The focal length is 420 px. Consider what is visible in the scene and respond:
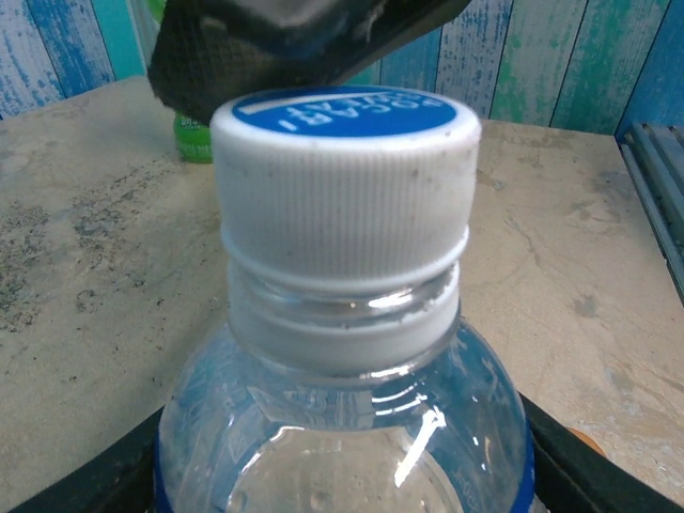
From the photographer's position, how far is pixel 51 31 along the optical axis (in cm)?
55.7

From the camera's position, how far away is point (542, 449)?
6.5 centimetres

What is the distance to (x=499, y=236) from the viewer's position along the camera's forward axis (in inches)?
12.54

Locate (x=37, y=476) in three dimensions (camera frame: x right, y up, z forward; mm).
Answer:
(-128, -92, 173)

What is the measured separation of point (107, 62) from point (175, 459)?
750 millimetres

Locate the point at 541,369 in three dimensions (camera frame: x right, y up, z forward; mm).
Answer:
(105, -60, 220)

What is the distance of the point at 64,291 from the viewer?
264 mm

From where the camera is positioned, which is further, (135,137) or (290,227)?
(135,137)

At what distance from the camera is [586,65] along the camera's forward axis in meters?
0.512

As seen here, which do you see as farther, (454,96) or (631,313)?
(454,96)

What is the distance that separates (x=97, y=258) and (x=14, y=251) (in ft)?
0.208

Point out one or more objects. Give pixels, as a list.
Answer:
- bottle [342,428]

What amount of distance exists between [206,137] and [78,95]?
1.097 feet

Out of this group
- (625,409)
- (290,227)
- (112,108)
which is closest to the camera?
(290,227)

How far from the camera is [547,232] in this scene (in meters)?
0.323

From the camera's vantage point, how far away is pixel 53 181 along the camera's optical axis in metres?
0.382

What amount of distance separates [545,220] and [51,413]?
13.78 inches

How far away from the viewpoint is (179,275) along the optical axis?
0.278 meters
